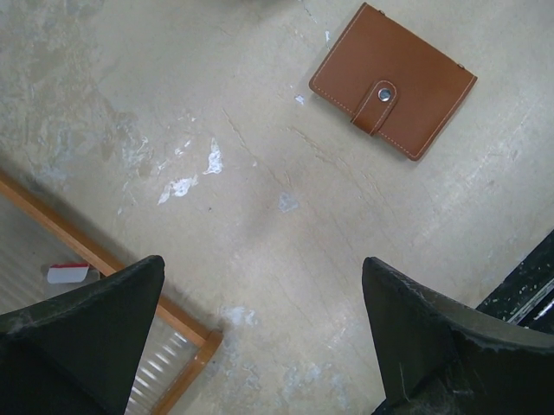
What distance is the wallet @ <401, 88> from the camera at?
10.0 in.
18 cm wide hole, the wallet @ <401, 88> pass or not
Yes.
